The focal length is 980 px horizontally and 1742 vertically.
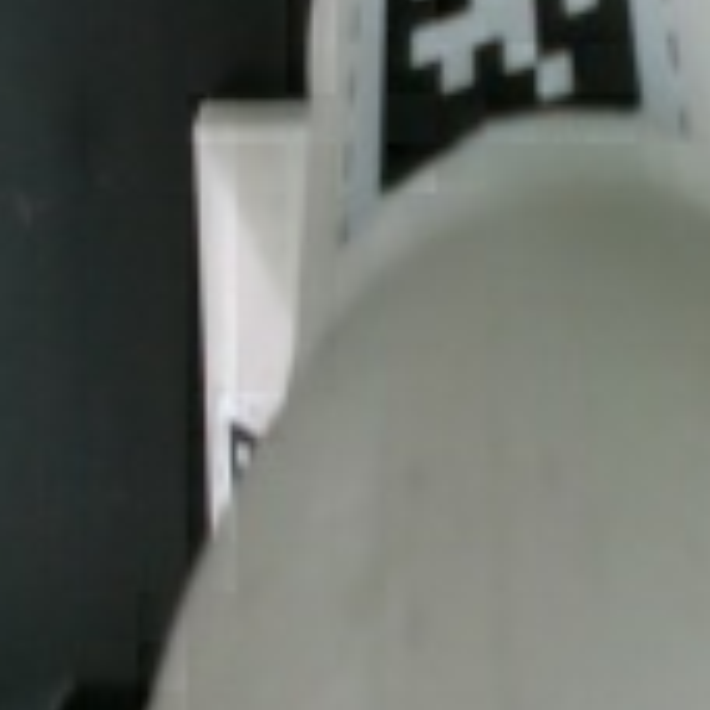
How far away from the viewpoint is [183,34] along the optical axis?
19.5cm

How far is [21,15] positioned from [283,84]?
48mm

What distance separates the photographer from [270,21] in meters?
0.19

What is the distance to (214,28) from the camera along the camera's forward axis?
19.4cm

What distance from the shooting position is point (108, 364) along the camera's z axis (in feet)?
0.68

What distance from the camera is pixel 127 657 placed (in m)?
0.22

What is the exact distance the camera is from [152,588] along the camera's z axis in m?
0.22

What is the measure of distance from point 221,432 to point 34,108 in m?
0.05

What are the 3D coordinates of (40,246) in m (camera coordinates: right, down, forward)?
(-0.061, -0.012, 0.204)

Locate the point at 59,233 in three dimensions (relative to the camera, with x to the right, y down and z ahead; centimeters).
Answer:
(-5.7, -1.4, 20.3)

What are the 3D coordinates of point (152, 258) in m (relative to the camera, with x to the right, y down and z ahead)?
(-0.040, -0.011, 0.204)

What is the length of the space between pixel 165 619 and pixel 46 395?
0.119 ft

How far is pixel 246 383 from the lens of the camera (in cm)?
19.3

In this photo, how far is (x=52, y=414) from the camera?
8.30 inches

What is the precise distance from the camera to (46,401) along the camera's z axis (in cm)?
21.0

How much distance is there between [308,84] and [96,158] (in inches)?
1.63
